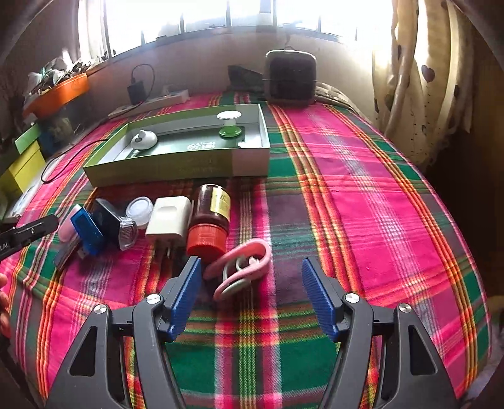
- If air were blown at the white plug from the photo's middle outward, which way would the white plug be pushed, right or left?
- Left
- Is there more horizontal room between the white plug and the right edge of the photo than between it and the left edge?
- Yes
